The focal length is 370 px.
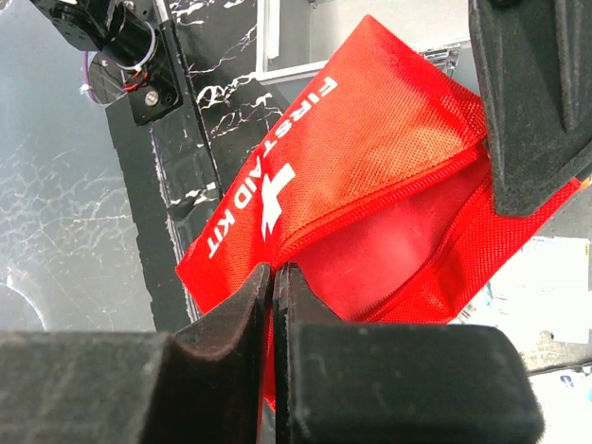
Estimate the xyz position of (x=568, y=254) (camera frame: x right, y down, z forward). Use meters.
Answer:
(0.213, 0.025, 0.288)

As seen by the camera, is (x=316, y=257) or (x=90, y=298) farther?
(x=90, y=298)

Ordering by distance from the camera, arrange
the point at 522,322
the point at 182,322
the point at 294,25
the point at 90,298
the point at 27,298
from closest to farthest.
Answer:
1. the point at 522,322
2. the point at 294,25
3. the point at 182,322
4. the point at 90,298
5. the point at 27,298

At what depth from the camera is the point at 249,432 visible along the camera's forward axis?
0.069 m

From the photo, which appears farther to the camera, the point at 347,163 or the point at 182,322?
the point at 182,322

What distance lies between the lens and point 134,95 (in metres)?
0.472

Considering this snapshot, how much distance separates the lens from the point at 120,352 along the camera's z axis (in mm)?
32

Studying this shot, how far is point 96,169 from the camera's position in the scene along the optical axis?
1.580 feet

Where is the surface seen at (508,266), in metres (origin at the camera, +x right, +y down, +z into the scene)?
(0.168, 0.035, 0.294)

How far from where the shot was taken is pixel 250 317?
0.087 m

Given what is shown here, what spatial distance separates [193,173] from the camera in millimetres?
427

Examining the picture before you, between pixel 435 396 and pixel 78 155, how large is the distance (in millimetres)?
568

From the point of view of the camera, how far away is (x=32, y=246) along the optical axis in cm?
50.4

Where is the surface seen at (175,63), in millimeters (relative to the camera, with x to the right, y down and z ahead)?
(-149, -196, 461)

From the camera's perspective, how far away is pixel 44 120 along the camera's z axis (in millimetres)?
535

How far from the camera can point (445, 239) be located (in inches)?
6.42

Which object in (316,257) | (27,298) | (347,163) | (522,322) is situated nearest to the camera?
(347,163)

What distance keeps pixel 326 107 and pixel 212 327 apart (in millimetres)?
118

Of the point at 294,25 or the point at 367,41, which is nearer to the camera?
the point at 367,41

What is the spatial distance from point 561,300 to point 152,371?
0.335 meters

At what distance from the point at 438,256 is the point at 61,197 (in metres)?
0.507

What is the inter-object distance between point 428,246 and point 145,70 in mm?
435

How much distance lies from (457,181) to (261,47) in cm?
19.0
